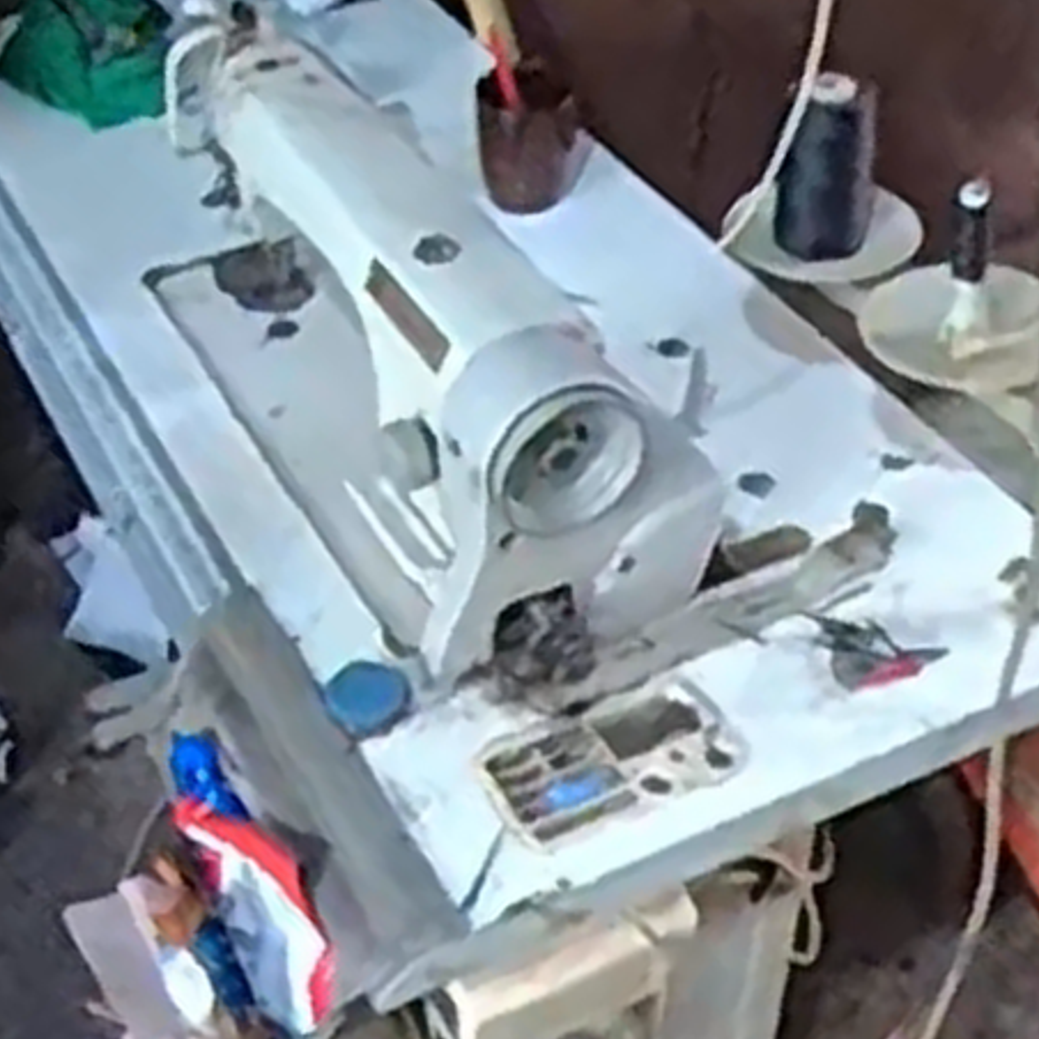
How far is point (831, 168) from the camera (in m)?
1.106
